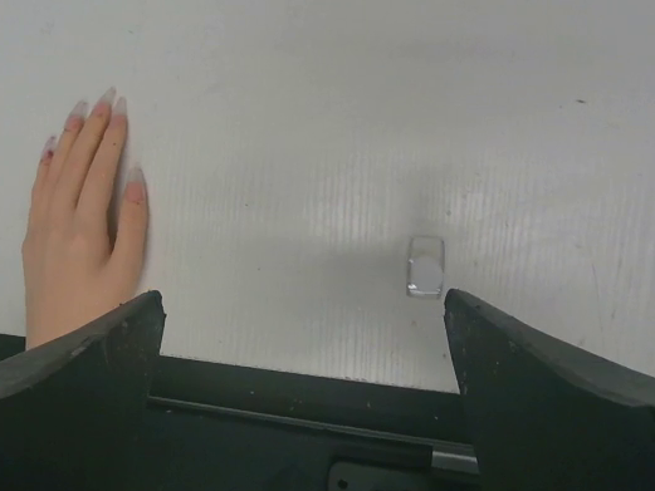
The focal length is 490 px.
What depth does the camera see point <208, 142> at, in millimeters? About 321 millimeters
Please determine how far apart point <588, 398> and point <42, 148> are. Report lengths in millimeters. About 373 millimeters
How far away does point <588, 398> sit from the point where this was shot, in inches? About 2.9 inches
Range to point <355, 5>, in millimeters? About 301 millimeters
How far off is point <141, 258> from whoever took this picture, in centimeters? About 32.2 centimeters
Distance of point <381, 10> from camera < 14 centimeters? Nope
